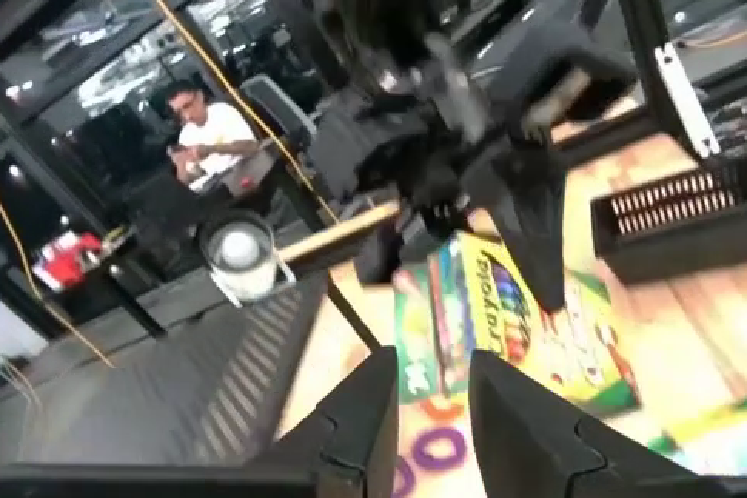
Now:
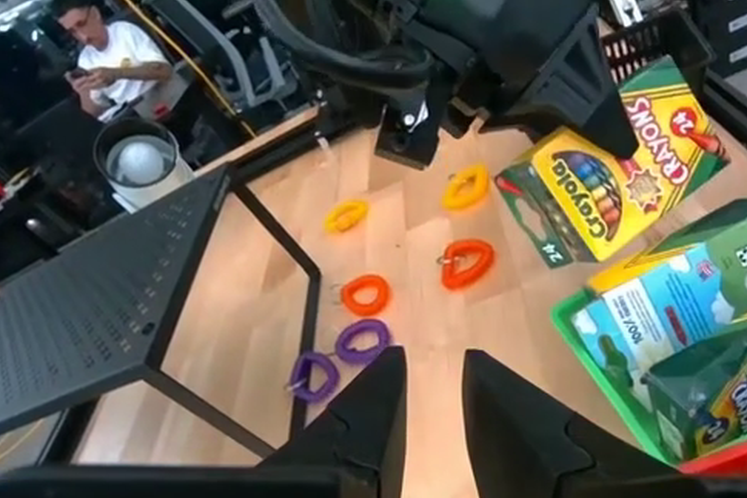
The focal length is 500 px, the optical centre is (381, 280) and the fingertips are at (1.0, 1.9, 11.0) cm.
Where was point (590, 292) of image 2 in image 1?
[670, 439]
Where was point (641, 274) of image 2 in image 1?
[725, 429]
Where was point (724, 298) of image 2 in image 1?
out of view
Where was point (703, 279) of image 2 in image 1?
out of view
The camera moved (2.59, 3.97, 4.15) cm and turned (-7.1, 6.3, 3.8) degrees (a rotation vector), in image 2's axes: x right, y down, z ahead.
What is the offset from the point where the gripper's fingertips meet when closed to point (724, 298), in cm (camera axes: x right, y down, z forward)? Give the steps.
In image 1: out of view, so can't triangulate
Estimated depth ≈ 25.2 cm
Right of the camera ≈ 17.5 cm
Down from the camera ≈ 0.9 cm
From the fingertips = (right, down, depth) - fingertips = (17.5, 0.9, 25.2) - (1.0, 1.9, 11.0) = (16.5, -1.0, 14.2) cm
If I closed now, would that point be between the fingertips? no
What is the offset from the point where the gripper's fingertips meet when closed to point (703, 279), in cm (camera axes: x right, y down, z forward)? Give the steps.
In image 1: out of view, so can't triangulate
Estimated depth ≈ 25.3 cm
Right of the camera = (x - centre x) × depth / focal length = (703 - 381) × 25.3 / 500 = 16.3 cm
Down from the camera = (y - centre y) × depth / focal length = (279 - 280) × 25.3 / 500 = -0.1 cm
From the fingertips = (right, down, depth) - fingertips = (16.3, -0.1, 25.3) - (1.0, 1.9, 11.0) = (15.3, -2.0, 14.3) cm
If I closed now, would that point be between the fingertips? no
